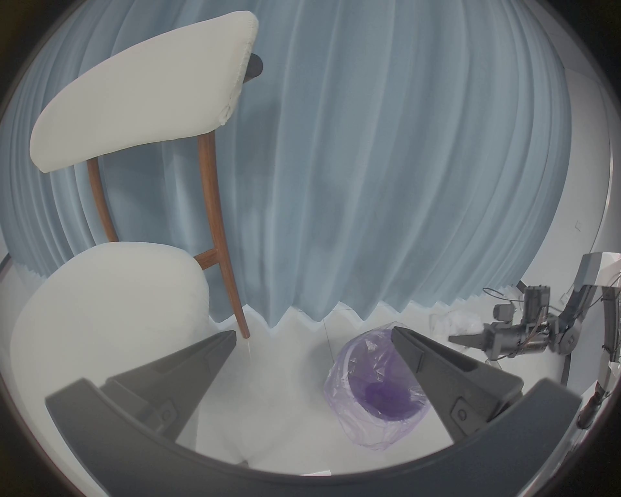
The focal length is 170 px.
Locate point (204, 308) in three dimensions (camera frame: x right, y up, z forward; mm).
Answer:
(-129, -73, 178)

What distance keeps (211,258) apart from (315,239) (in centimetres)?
25.2

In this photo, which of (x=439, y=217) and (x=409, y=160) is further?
(x=439, y=217)

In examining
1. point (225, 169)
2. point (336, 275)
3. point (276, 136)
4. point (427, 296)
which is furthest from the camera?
point (427, 296)

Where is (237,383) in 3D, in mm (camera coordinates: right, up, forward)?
(-225, -415, 405)

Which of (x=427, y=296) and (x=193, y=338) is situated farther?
(x=427, y=296)

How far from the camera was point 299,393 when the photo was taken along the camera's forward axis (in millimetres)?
415

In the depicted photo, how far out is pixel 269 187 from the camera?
0.292 metres

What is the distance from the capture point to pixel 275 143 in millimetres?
251

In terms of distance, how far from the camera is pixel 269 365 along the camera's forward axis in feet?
1.578

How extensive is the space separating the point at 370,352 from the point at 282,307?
13.20 inches

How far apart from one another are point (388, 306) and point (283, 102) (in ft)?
2.857

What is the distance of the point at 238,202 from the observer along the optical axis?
14.17 inches

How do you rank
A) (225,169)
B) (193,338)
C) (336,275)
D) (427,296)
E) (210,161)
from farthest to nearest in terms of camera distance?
1. (427,296)
2. (336,275)
3. (225,169)
4. (210,161)
5. (193,338)

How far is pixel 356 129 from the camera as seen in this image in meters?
0.280

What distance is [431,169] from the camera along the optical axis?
33.1 centimetres

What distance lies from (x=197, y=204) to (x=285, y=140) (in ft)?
0.728

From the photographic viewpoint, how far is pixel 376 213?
1.533ft

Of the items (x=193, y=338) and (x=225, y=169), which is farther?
(x=225, y=169)

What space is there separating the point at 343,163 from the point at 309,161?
7.8 cm

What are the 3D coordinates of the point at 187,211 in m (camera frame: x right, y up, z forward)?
(-0.256, 0.077, 0.298)

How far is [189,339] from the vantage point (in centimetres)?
13.0

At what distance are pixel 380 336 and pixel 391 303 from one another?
0.381 m
